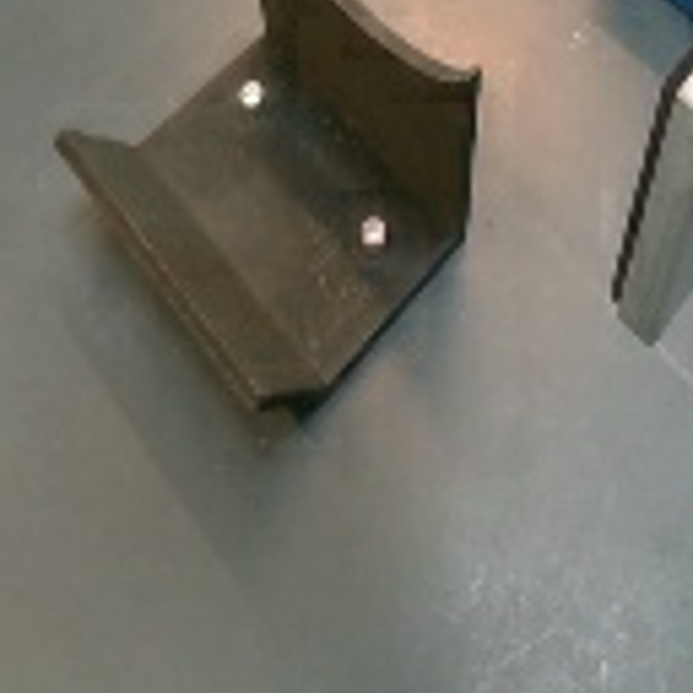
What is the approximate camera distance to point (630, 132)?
357 millimetres

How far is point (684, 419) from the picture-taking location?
30.8 cm

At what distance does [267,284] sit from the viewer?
33.2 centimetres

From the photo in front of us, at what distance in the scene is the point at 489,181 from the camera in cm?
35.3

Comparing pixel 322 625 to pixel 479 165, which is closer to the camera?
pixel 322 625

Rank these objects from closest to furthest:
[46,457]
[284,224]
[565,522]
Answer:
[565,522] → [46,457] → [284,224]

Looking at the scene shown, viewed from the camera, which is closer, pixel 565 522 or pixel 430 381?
pixel 565 522

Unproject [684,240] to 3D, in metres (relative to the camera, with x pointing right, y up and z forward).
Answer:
(0.047, 0.011, 0.114)

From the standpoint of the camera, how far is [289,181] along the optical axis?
1.147ft

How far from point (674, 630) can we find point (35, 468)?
8.96 inches

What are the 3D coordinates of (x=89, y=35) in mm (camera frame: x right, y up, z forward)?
(-120, 110, 397)

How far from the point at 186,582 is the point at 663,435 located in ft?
0.570

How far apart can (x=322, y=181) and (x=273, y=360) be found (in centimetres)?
7.2

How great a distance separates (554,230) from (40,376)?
206 millimetres

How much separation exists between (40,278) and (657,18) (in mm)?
288

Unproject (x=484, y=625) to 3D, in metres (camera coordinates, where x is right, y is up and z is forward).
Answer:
(0.046, -0.069, 0.287)

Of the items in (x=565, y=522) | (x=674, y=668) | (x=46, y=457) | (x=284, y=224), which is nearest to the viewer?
(x=674, y=668)

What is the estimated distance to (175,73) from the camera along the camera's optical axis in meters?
0.385

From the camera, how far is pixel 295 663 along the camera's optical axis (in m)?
0.287

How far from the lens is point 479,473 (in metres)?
0.306

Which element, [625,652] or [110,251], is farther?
[110,251]

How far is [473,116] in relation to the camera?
0.290 m
